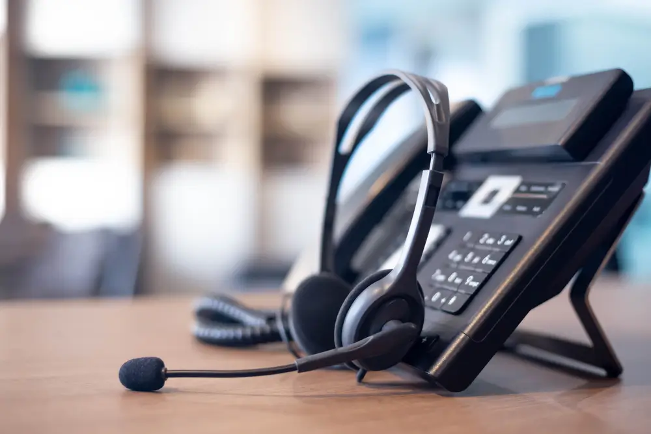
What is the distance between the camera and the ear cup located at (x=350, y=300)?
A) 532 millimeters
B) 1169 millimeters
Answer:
A)
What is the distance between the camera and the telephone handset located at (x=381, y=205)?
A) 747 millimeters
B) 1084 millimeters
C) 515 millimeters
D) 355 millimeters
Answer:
A)
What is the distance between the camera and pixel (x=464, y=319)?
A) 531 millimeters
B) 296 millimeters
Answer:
A)
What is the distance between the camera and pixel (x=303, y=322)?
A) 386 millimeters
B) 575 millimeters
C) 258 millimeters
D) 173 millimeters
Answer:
B)
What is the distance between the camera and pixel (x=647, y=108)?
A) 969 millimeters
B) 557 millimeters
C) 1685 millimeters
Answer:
B)
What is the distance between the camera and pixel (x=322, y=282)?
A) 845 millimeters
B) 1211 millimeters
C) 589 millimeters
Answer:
C)
